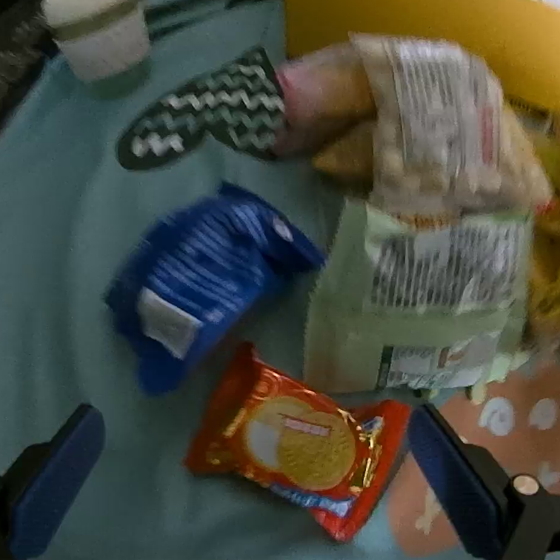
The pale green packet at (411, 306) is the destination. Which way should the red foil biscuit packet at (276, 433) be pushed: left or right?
right
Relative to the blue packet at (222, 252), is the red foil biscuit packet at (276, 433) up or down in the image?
down
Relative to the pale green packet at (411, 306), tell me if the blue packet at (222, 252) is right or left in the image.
left
